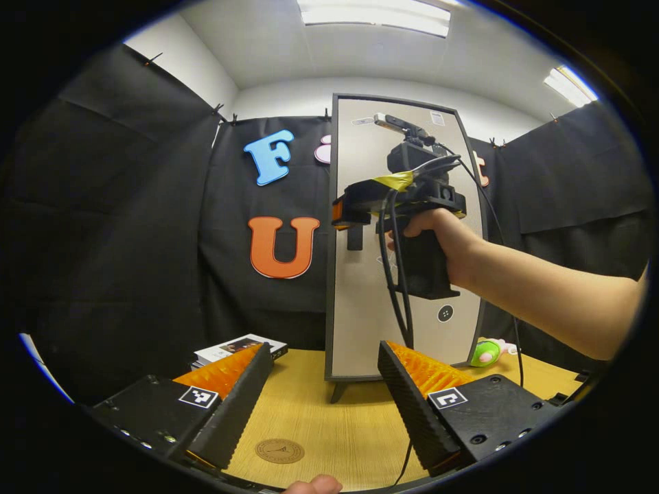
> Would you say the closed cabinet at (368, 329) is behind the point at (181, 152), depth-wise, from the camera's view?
No.
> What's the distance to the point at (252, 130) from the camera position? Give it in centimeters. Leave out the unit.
101.3
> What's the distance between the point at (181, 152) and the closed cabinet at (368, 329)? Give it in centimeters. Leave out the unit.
102.9
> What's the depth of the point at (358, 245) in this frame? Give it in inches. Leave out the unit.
17.4
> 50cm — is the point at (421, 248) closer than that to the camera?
Yes.
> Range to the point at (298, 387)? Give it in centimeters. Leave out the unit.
52.1
